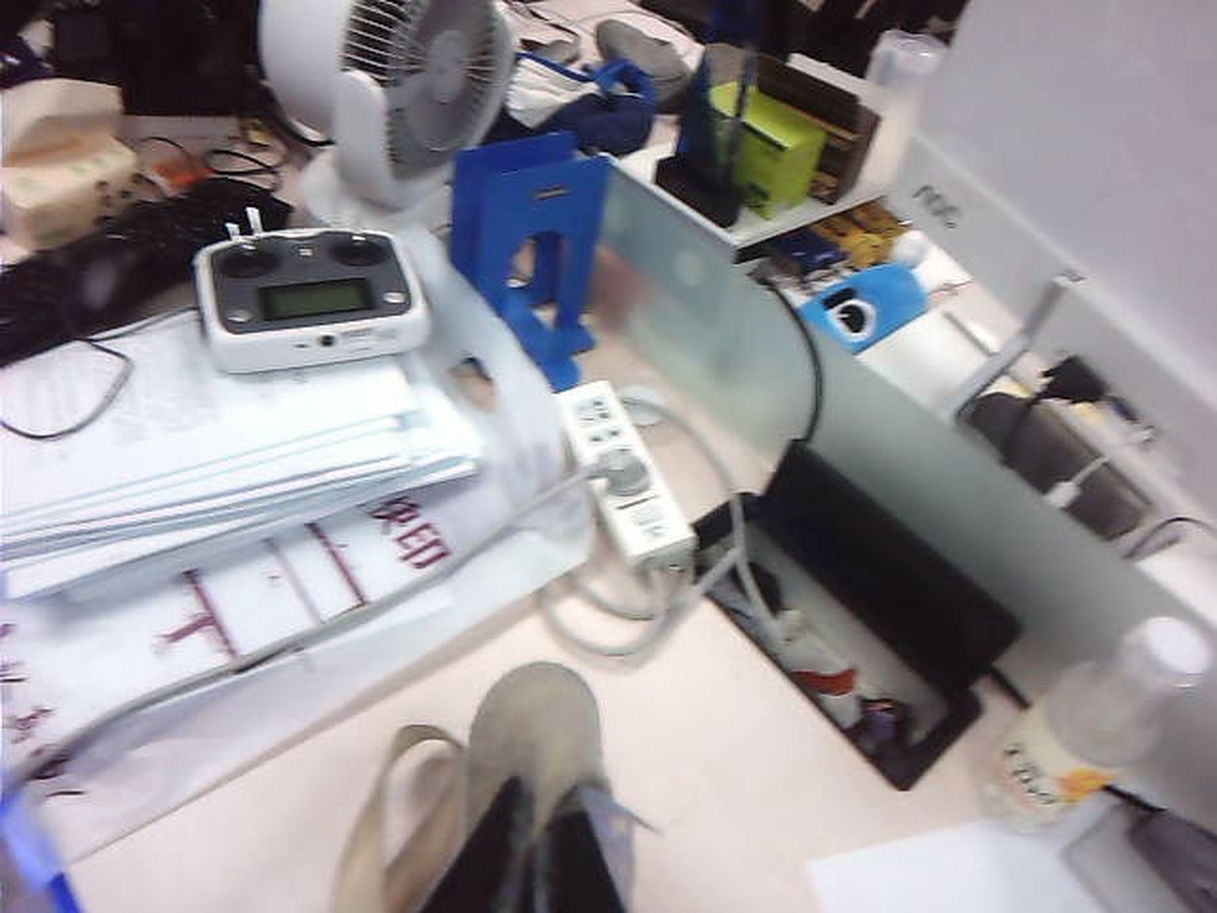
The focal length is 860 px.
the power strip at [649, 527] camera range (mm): 696
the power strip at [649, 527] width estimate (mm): 57
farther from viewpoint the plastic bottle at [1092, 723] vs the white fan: white fan
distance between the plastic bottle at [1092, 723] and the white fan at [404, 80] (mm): 746
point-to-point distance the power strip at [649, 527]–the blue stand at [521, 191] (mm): 313
